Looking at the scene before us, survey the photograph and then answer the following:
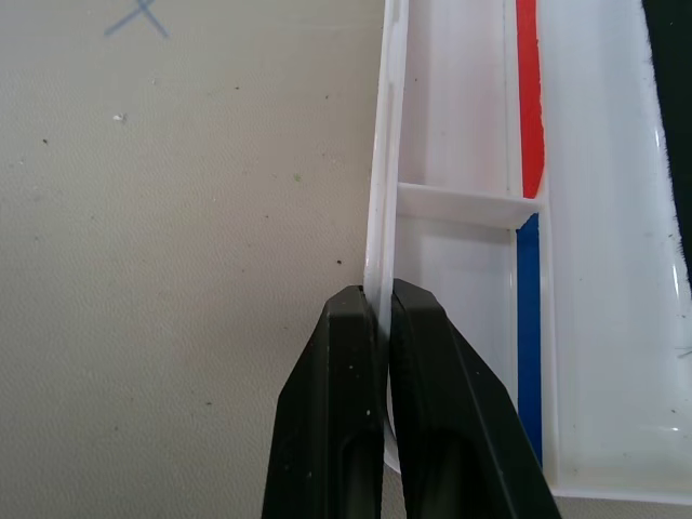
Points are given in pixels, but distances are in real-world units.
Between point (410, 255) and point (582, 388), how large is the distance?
0.169 ft

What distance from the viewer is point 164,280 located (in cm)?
10.6

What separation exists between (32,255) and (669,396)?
6.28 inches

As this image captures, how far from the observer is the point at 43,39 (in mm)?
122

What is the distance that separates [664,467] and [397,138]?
0.10 metres

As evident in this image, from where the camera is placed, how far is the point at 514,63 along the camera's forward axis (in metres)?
0.13

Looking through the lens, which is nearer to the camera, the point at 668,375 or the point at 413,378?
the point at 413,378

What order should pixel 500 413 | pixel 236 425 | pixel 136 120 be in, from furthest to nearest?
pixel 136 120
pixel 236 425
pixel 500 413

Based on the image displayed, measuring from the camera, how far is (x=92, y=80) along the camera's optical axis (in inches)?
4.73

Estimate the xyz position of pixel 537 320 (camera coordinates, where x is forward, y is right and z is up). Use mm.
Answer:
(106, 49, -15)

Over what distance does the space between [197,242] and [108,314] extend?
2.7 cm

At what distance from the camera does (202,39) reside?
126 mm

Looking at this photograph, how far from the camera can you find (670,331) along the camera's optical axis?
0.347 ft

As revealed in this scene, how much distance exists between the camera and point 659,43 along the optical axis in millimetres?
126

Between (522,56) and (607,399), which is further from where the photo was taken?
(522,56)

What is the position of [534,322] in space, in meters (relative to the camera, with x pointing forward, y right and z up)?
(0.106, 0.048, -0.016)

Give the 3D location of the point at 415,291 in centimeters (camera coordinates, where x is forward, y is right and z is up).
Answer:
(8.7, 1.5, -0.7)

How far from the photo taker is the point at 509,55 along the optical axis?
0.416ft

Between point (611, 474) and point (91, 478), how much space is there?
0.380 ft

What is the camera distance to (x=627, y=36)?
0.13 m

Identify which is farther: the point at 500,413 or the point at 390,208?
the point at 390,208

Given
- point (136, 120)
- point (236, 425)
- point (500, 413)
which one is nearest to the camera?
point (500, 413)

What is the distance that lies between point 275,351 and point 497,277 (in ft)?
0.19
